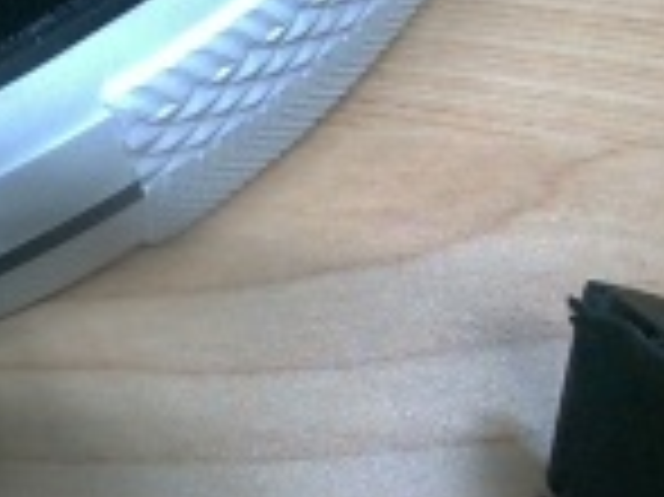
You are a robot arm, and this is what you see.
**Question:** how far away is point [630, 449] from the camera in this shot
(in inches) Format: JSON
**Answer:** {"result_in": 3.4}

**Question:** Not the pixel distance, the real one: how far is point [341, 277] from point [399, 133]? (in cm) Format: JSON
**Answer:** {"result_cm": 2.4}

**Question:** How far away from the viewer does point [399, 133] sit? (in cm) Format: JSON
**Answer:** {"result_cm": 13.3}

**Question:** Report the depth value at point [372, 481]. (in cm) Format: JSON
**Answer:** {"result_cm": 10.7}

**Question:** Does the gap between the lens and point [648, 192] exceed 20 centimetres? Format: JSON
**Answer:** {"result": false}

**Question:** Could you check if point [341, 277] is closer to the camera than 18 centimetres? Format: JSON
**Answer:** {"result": true}

